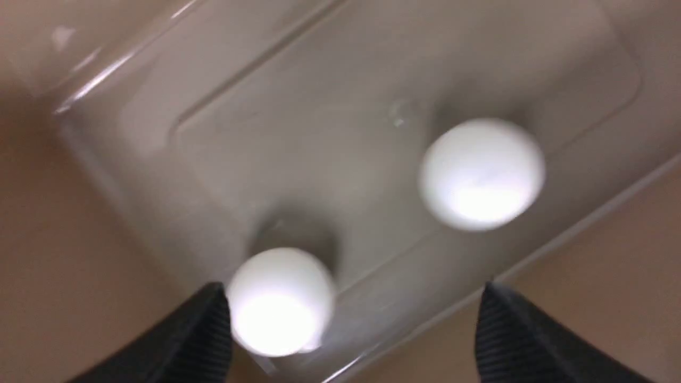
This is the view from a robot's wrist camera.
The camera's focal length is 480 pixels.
> How big is the depth gap between pixel (630, 46) and pixel (6, 219)?
[a] 8 cm
[b] 16 cm
[c] 31 cm
[d] 4 cm
d
> Estimate depth: pixel (448, 172).
[a] 8 cm
[b] 25 cm
[c] 17 cm
[d] 11 cm
c
> Say the depth of pixel (46, 117).
[a] 18 cm
[b] 8 cm
a
> Camera distance of pixel (172, 304)?
[a] 10 cm
[b] 19 cm
b
> How far back from the lens is pixel (429, 26)?
[a] 11 cm
[b] 19 cm
b
> Let me check the distance from pixel (630, 46) to pixel (6, 219).
[a] 23 cm
[b] 12 cm
a
> how far away is pixel (256, 286) from the camera in this shot
[a] 9 cm
[b] 17 cm
[c] 4 cm
b
> Determine the distance from pixel (429, 26) to pixel (256, 286).
[a] 6 cm
[b] 8 cm
[c] 12 cm
c
